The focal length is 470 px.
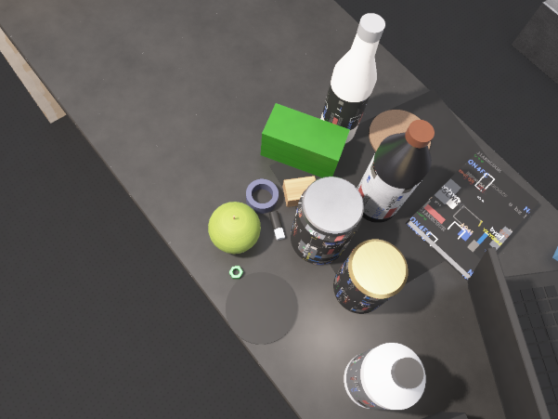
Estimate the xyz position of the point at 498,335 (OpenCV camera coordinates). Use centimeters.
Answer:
(25.7, 14.8, 54.4)

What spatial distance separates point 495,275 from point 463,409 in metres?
0.23

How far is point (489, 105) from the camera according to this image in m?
1.79

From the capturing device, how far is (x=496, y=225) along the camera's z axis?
695 millimetres

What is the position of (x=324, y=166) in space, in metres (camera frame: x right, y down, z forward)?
(0.068, -0.064, 0.694)

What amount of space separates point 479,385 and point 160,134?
23.13 inches

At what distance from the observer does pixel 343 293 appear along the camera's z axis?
0.61m

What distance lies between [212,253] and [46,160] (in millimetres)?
1157

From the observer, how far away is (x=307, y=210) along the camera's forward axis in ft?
1.84

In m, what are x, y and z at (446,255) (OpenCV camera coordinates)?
(0.245, 0.068, 0.681)

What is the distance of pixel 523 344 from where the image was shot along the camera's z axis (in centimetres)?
45.9

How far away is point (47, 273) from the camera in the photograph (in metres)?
1.43

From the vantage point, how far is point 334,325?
2.101 ft

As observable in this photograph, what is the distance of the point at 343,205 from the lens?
566 mm

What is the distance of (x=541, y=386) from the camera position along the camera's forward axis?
0.61 metres
